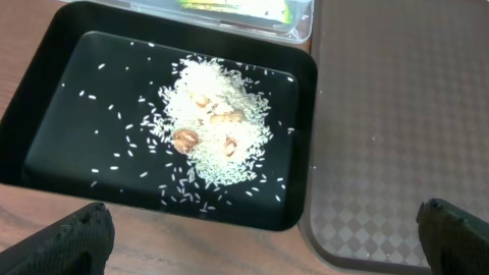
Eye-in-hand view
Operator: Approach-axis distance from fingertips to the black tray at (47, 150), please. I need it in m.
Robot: 0.190 m
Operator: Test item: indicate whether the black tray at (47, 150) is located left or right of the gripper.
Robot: Left
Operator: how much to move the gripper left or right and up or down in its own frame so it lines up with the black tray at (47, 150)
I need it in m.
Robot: Left by 0.206 m, down by 0.107 m
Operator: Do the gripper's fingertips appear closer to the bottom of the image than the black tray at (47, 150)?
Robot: Yes
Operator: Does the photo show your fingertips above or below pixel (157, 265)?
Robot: Above
